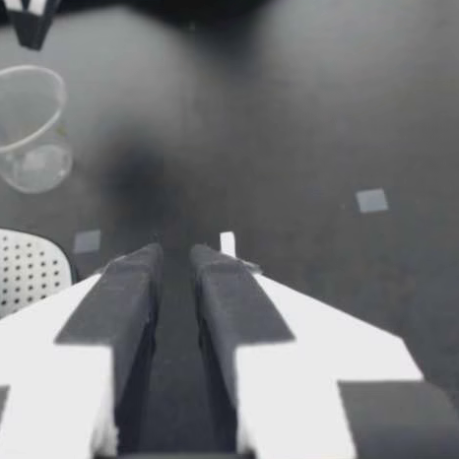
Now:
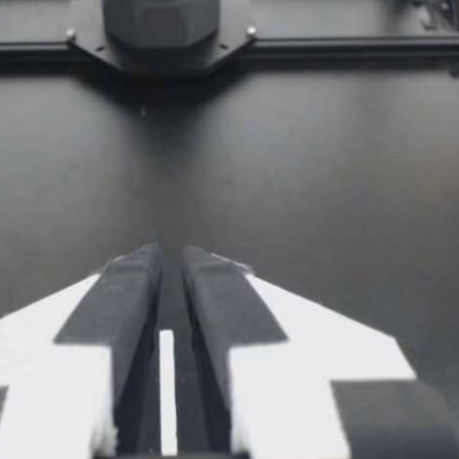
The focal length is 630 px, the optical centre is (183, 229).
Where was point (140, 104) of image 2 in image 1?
[190, 19]
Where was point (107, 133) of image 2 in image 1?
[160, 52]
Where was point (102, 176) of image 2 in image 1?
[158, 95]
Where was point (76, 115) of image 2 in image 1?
[128, 40]
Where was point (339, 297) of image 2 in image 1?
[404, 183]
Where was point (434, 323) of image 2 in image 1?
out of view
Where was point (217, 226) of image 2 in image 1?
[274, 127]
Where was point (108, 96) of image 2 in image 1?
[159, 16]
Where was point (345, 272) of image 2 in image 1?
[410, 157]
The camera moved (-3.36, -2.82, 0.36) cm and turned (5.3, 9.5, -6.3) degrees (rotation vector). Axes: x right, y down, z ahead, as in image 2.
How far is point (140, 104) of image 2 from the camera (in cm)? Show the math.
Match in image 1: (190, 19)
Lens distortion: small
Without the rotation = (190, 19) rotated by (-5.3, -9.5, 6.3) degrees = (106, 77)
Shift in x = 106 - 140 = -34 px
Pixels from centre = 106 - 183 = -77 px
Depth = (focal length · move right - pixels from centre · move ahead) / shift = (630 · (-3.36) - (-77) · 0.36) / (-34) = (-2116.8 - (-27.72)) / (-34) = -2089.08 / (-34) = 61.4 cm
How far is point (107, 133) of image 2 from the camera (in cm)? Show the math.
Match in image 1: (160, 52)
Lens distortion: small
Without the rotation = (160, 52) rotated by (-5.3, -9.5, 6.3) degrees = (72, 104)
Shift in x = 72 - 107 = -35 px
Pixels from centre = 72 - 183 = -111 px
Depth = (focal length · move right - pixels from centre · move ahead) / shift = (630 · (-3.36) - (-111) · 0.36) / (-35) = (-2116.8 - (-39.96)) / (-35) = -2076.84 / (-35) = 59.3 cm
